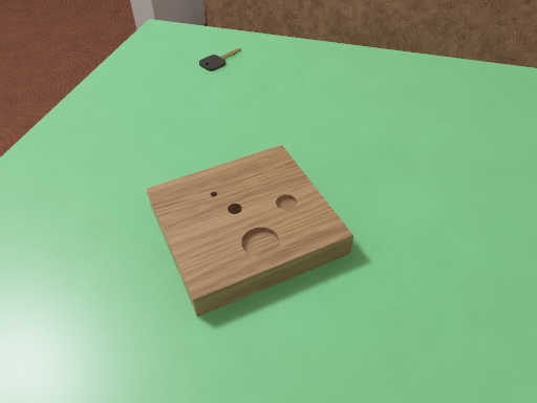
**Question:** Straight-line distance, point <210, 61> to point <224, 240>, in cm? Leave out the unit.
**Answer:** 28.1

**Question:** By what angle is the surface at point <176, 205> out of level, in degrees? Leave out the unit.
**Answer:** 0

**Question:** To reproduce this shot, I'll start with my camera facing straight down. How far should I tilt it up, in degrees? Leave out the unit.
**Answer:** 44

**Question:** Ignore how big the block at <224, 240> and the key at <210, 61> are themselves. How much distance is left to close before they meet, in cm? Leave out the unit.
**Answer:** 17.3

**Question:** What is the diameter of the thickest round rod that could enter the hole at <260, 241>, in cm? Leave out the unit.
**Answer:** 2.7

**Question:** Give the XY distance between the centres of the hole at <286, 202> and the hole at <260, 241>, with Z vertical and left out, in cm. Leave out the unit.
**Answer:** 4.3

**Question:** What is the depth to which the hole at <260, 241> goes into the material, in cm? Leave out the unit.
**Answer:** 0.5

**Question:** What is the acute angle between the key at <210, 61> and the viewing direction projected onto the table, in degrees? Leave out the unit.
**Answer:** 48

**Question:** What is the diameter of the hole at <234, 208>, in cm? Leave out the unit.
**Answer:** 1.1

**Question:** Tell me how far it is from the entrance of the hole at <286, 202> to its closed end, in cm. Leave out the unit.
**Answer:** 0.4

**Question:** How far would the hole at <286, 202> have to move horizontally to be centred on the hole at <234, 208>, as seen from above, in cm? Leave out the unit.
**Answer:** 3.9

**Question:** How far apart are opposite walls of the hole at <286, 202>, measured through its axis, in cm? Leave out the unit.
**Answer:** 1.6

